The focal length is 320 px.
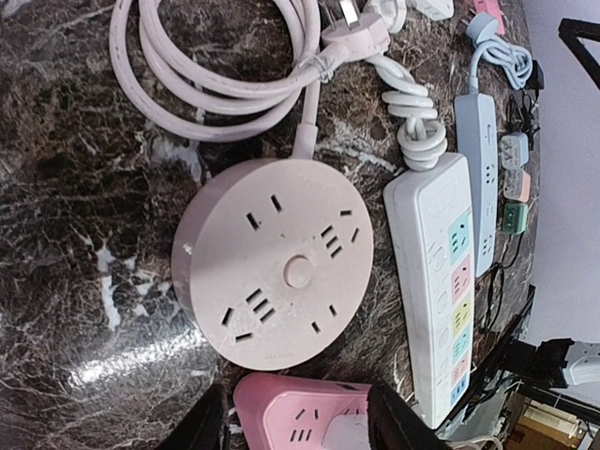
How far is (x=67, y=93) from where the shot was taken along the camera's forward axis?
100 mm

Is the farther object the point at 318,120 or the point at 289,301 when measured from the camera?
the point at 318,120

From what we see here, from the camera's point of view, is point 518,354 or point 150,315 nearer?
point 150,315

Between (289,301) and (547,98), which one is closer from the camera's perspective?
(289,301)

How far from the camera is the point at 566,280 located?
1.730 feet

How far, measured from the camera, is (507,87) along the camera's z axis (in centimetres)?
34.0

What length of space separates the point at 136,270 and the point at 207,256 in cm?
4.0

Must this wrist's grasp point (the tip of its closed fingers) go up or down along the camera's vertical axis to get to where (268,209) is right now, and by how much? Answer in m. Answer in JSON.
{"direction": "up", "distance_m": 0.061}

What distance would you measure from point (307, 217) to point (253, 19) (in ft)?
0.341

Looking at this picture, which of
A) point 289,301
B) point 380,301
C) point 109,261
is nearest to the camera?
point 109,261

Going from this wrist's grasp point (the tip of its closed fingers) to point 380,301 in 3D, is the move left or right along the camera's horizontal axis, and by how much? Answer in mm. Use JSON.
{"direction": "right", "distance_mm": 63}

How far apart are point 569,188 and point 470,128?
48.1 cm

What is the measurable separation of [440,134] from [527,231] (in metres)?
0.429

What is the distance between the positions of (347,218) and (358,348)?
0.394 ft

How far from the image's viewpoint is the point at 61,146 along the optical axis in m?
0.103

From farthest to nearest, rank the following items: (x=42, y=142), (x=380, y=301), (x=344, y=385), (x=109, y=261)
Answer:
(x=380, y=301) > (x=344, y=385) > (x=109, y=261) > (x=42, y=142)

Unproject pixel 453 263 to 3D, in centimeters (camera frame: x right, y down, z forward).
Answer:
(12.6, 2.9, 22.8)

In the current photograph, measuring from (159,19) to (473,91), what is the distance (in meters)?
0.258

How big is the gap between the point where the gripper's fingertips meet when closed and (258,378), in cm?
8.0

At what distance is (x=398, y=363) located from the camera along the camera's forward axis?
26.5 cm

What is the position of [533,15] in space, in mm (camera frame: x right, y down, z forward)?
(500, -434, 430)

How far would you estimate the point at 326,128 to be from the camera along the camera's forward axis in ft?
0.578

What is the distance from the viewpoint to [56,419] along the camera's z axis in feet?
0.361

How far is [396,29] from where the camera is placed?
17.2 centimetres

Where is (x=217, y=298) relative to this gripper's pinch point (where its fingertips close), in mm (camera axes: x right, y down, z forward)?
(-31, -26, 30)

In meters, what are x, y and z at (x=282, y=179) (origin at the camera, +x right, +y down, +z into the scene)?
(-0.004, -0.019, 0.131)

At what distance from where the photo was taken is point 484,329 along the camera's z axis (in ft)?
1.303
